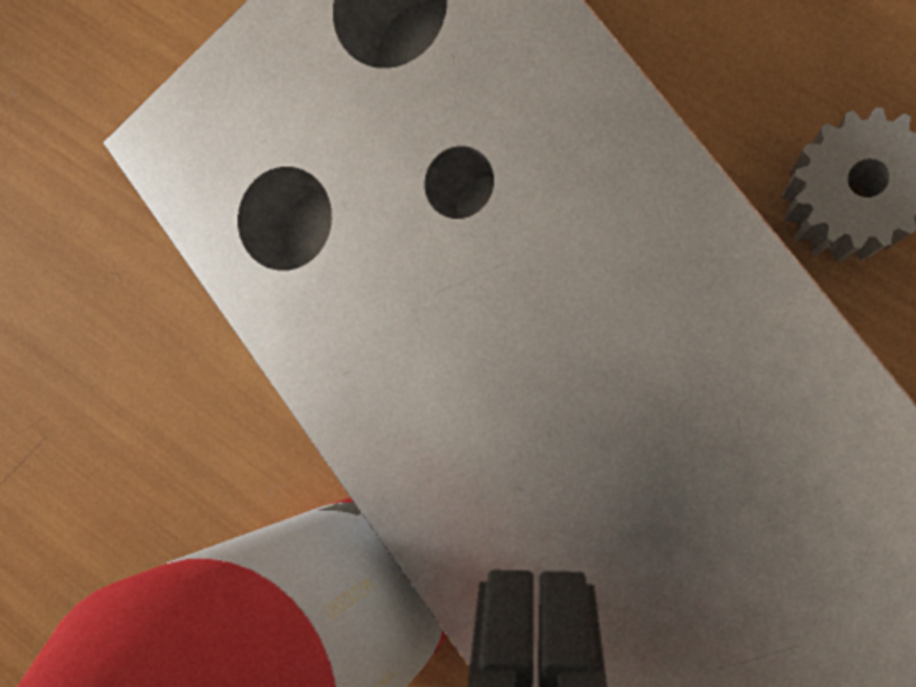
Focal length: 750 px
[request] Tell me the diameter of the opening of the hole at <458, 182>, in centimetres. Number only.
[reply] 1.7
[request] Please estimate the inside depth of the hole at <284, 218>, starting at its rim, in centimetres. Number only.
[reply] 2.2
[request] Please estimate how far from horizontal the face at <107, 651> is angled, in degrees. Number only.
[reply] 63
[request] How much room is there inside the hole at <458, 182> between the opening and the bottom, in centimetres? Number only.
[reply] 2.7
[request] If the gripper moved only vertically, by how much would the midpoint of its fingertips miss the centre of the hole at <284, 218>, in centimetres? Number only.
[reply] 10.3
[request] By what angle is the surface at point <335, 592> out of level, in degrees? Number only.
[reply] 90
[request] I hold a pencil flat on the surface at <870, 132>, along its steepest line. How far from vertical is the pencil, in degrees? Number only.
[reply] 90
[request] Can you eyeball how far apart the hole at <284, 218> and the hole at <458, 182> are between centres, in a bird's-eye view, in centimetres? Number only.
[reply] 4.4
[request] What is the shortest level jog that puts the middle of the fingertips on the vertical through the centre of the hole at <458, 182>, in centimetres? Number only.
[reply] 8.5
